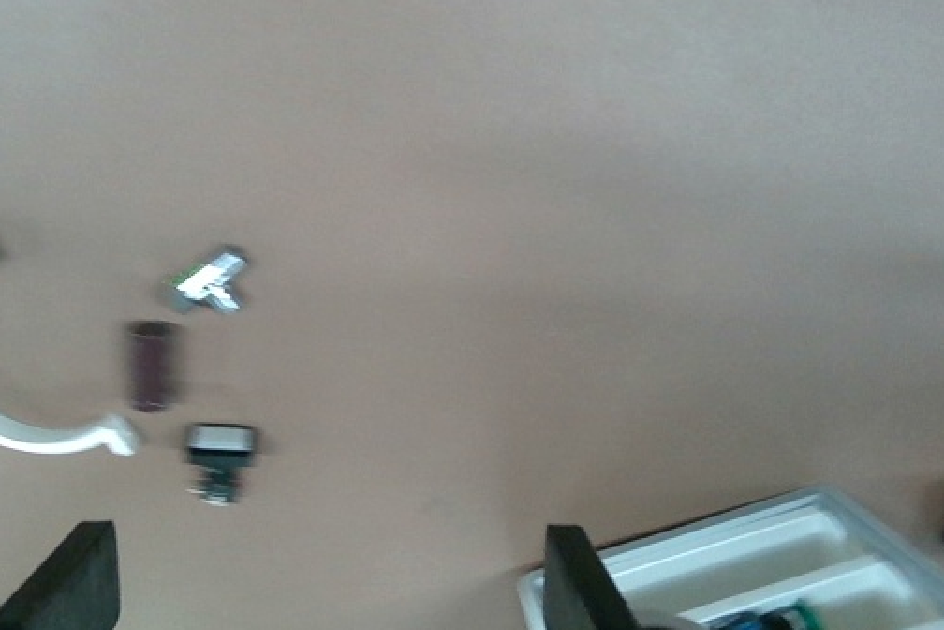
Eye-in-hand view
Q1. Does the silver fitting lie closer than 30 cm to the tips of the claw? Yes or no?
A1. No.

Q2. Which direction and how far sideways to align the fingertips with the brown cylinder?
A2. Left by 14.9 cm.

Q3. remaining fingertip advance to the brown cylinder?
A3. About 35.2 cm.

